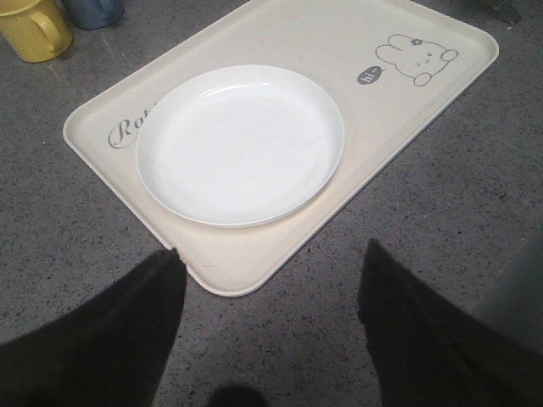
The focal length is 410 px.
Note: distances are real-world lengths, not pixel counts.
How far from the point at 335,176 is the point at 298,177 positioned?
0.105ft

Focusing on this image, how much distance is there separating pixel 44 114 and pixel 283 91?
251 millimetres

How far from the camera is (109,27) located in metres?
0.520

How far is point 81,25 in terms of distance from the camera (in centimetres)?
51.5

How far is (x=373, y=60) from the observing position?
43.6 centimetres

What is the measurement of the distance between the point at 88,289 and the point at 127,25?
345 millimetres

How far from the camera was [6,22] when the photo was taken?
442 mm

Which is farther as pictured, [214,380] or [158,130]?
[158,130]

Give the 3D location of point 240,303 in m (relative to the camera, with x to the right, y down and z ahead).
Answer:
(-0.023, 0.086, 0.301)

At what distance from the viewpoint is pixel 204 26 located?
1.654 ft

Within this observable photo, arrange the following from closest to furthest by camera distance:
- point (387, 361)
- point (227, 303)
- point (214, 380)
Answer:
point (387, 361) < point (214, 380) < point (227, 303)

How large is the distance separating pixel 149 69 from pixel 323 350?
33.5 cm

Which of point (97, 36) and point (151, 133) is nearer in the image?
point (151, 133)

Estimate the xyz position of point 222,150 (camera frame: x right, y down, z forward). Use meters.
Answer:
(-0.045, -0.031, 0.381)

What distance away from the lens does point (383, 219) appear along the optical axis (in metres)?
0.329

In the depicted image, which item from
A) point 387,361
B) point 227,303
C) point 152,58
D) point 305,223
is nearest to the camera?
point 387,361

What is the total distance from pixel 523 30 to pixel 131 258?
17.68 inches

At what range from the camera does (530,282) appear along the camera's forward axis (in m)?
0.291

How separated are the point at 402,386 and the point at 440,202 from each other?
266mm

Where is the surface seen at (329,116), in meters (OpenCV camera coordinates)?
(0.053, -0.063, 0.384)

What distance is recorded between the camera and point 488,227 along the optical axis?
317 millimetres

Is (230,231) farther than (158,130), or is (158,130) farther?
(158,130)

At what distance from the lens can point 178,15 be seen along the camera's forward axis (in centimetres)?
52.1
